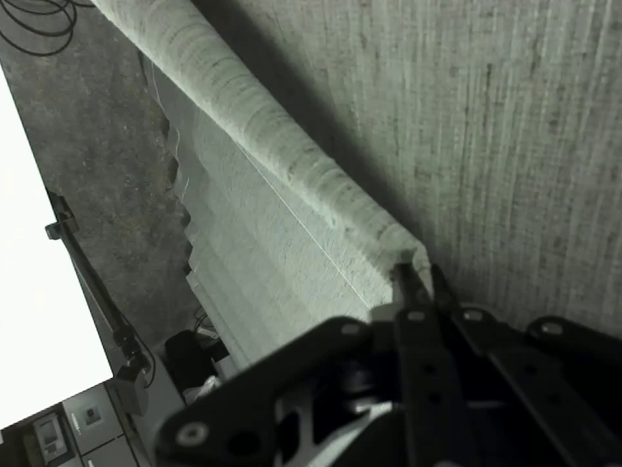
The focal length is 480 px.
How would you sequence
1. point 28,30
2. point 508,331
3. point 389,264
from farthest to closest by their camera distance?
point 28,30
point 389,264
point 508,331

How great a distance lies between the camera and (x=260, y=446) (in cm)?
8.7

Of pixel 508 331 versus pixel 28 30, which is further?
pixel 28 30

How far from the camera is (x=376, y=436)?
88mm

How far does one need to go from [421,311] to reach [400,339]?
0.017 metres

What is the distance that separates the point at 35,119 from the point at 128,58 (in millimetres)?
394

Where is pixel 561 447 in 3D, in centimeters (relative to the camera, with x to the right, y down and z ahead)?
(4.0, 3.4, 7.4)

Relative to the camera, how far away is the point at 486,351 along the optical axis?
10.6 cm

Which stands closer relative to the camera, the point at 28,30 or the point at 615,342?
the point at 615,342

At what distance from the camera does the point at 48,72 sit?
1642 mm

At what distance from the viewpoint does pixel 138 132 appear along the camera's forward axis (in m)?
2.003

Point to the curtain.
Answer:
[558, 130]

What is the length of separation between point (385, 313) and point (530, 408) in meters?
0.056

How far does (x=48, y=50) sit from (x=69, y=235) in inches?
37.13

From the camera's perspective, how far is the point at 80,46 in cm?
162.7

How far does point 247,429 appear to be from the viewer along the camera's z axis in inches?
3.48

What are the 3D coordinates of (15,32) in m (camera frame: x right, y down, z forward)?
(-0.909, -0.621, 1.500)

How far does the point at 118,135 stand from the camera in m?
1.963
